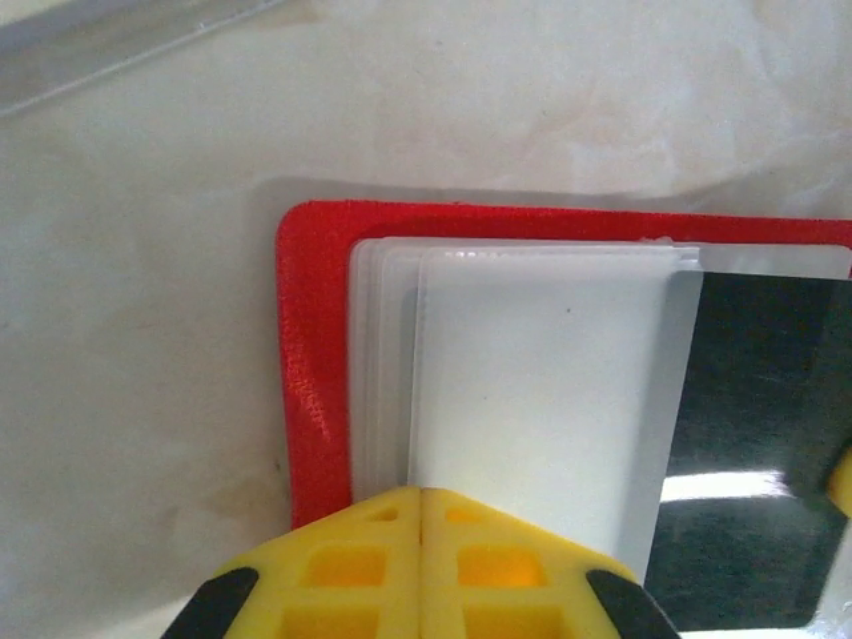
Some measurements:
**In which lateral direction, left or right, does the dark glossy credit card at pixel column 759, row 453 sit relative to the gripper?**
Right.

